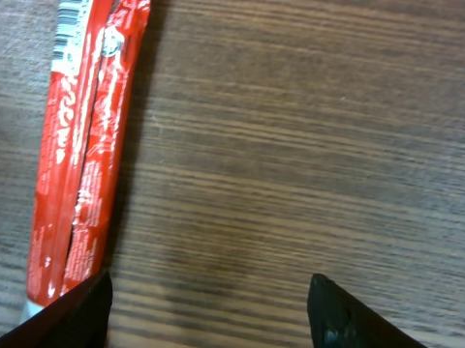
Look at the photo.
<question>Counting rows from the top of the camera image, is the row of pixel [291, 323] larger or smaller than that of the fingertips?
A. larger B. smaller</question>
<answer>A</answer>
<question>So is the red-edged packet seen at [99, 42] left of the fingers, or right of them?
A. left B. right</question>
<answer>A</answer>
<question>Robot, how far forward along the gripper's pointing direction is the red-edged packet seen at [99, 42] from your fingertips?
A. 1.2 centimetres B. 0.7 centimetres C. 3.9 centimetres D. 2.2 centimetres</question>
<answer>C</answer>
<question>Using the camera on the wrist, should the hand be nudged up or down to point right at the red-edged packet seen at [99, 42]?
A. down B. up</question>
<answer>B</answer>
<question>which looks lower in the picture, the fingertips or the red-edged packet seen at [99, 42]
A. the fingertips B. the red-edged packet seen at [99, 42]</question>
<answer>A</answer>
